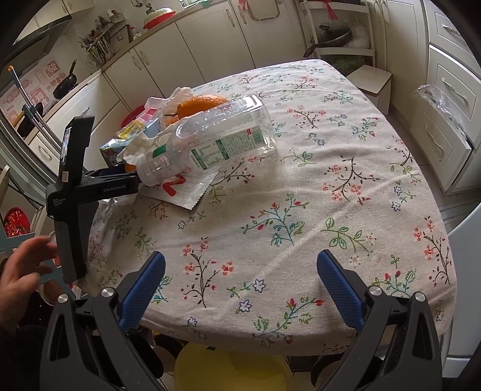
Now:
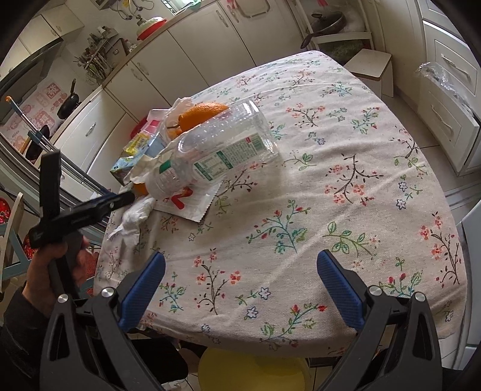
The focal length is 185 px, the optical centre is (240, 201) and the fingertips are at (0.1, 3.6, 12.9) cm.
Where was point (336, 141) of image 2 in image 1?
[336, 143]
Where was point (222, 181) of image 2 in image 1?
[218, 171]
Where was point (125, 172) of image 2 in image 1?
[116, 151]
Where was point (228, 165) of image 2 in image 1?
[225, 155]
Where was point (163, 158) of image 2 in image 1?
[160, 141]
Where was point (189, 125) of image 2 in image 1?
[187, 115]
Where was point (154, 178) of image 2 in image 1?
[147, 162]
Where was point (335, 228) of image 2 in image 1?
[333, 224]
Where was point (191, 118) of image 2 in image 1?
[191, 107]
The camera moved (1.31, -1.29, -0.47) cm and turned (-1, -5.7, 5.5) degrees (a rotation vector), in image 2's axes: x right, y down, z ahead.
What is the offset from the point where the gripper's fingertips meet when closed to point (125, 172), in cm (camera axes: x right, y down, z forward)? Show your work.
Match in image 1: (116, 151)
Lens distortion: too large to triangulate
Estimated depth ~ 27.0 cm
Right of the camera ~ -19.7 cm
Down from the camera ~ -5.0 cm
Offset = (right, down, depth) - fingertips = (-19.7, -5.0, 27.0) - (0.1, 3.6, 12.9) = (-19.8, -8.6, 14.1) cm
Between the fingers? no
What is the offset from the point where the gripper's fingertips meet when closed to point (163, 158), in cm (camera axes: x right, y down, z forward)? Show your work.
Match in image 1: (160, 141)
Lens distortion: too large to triangulate
Estimated depth ~ 19.7 cm
Right of the camera ~ -8.9 cm
Down from the camera ~ -4.9 cm
Offset = (right, down, depth) - fingertips = (-8.9, -4.9, 19.7) - (0.1, 3.6, 12.9) = (-9.0, -8.5, 6.8) cm
Between the fingers? no
